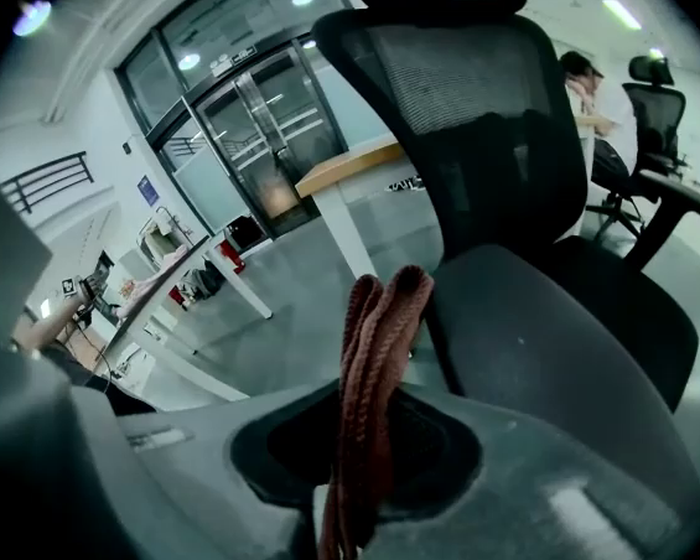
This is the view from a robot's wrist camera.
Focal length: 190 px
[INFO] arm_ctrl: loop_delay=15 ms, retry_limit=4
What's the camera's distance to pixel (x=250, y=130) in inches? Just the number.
79.5
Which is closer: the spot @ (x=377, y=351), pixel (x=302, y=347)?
spot @ (x=377, y=351)
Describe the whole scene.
A wide-angle view shows an indoor workspace with white-legged tables, dark office chairs and glass double doors in the background. A looped reddish-brown cord or strip stands up in front of the camera. One person sits at the right, and part of another person's arm is visible at the left.
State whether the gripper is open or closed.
The gripper appears to be closed.
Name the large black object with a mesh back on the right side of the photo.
An office chair.
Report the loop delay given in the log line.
15 ms
